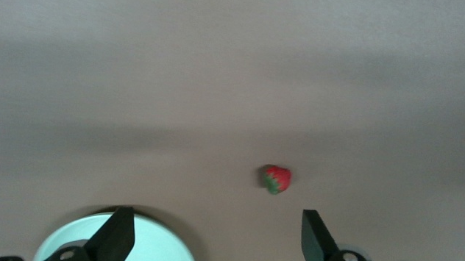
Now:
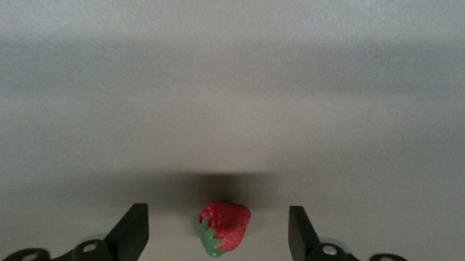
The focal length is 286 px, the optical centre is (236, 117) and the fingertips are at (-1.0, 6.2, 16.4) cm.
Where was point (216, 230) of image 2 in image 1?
[281, 179]
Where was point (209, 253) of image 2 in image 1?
[270, 191]
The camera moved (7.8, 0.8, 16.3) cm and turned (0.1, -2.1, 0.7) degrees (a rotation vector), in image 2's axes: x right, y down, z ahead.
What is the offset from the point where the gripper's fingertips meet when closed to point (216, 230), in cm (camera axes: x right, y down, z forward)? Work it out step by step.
In image 1: (281, 179)
Lens distortion: small
With the camera's turn undone = (281, 179) rotated by (-0.1, 2.1, -0.7) degrees = (293, 179)
Disparity in x = 293 - 216 = 77 px
Pixels from centre = 293 - 236 = 57 px
Depth = (focal length * move right - pixels from centre * move ahead) / disparity = (286 * 7.8 - 57 * 16.3) / 77 = (2230.8 - 929.1) / 77 = 1301.7 / 77 = 16.9 cm
Right of the camera = (x - centre x) * depth / focal length = (216 - 236) * 16.9 / 286 = -1.2 cm
Down from the camera = (y - centre y) * depth / focal length = (230 - 117) * 16.9 / 286 = 6.7 cm
From the fingertips = (right, down, depth) - fingertips = (-1.2, 6.7, 16.9) - (-1.0, 6.2, 16.4) = (-0.2, 0.5, 0.5) cm
Between the fingers? yes
